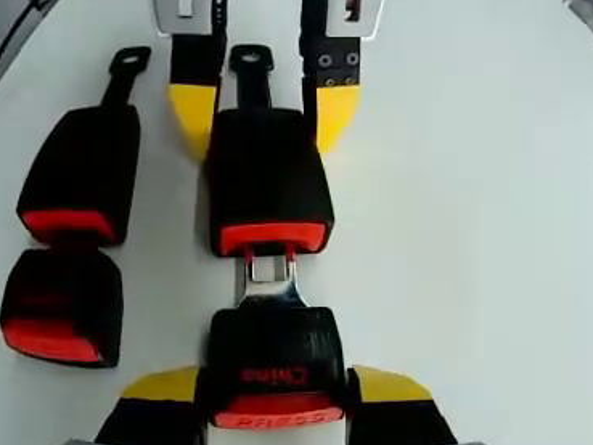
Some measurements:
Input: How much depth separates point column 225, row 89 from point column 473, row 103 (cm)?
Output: 3.8
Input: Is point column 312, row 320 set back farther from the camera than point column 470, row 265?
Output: no
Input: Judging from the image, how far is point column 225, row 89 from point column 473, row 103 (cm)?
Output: 18.9
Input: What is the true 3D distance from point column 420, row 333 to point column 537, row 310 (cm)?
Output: 9.2
